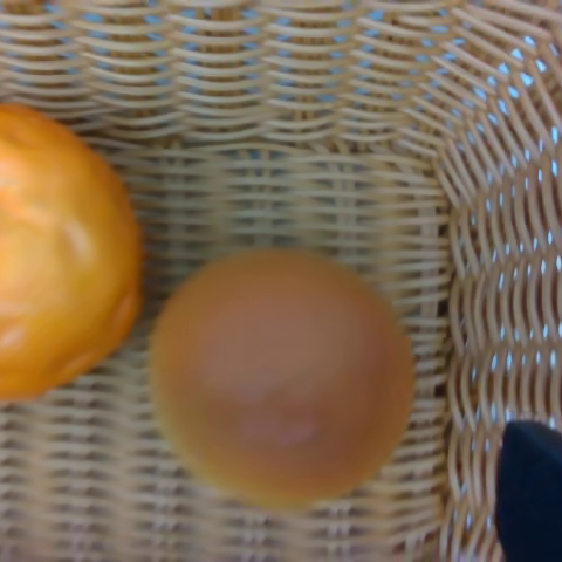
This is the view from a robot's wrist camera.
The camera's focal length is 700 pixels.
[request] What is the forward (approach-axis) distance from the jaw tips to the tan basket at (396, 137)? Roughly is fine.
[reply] 12cm
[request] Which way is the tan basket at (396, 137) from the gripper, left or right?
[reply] right
